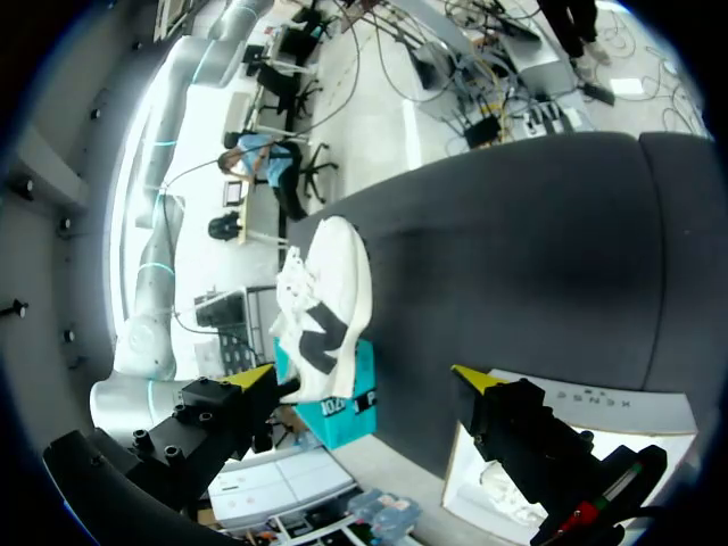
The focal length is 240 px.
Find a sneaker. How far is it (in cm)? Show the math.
Location: (322, 292)
Endpoints: (281, 309), (371, 309)
Size in pixels = 371 - 281 = 90 px
Physical size: about 12.2 cm
Distance = focal length * physical size / size in pixels = 240 * 12.2 / 90 = 32.5 cm
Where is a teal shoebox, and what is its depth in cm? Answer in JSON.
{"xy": [339, 421], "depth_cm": 53.1}
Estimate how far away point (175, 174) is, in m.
2.28
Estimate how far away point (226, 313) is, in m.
2.45
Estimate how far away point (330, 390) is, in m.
0.35
